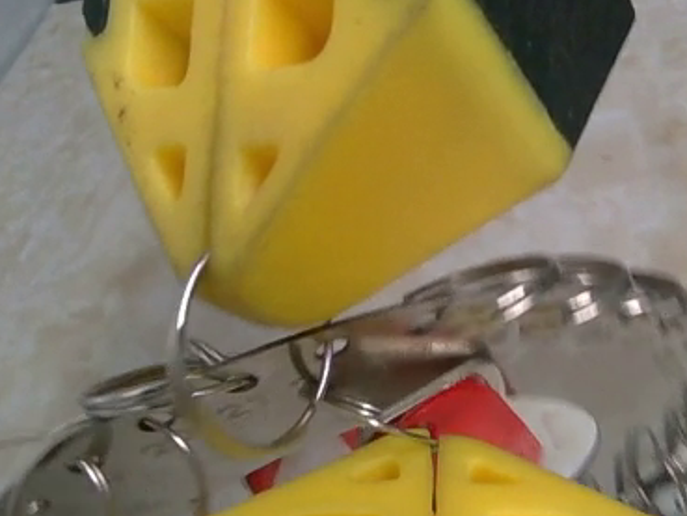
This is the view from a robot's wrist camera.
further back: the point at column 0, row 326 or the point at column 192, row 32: The point at column 0, row 326
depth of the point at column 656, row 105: 391 millimeters
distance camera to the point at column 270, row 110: 69 millimeters
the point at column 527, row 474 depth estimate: 80 millimeters
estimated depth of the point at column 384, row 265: 80 millimeters
